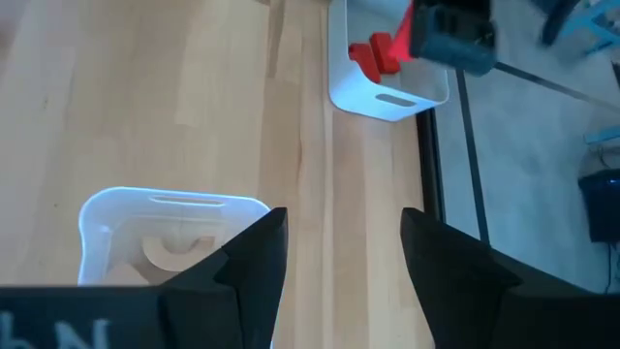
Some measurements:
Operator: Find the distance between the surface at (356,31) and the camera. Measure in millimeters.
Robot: 466 millimeters
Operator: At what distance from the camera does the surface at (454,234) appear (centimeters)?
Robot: 8.4 centimeters
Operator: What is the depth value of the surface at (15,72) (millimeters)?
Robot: 277 millimeters
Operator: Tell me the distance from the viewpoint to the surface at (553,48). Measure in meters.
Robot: 2.467 meters
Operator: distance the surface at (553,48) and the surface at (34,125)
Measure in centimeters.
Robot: 322.8 centimeters
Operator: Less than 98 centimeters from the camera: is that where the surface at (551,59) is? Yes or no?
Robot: no
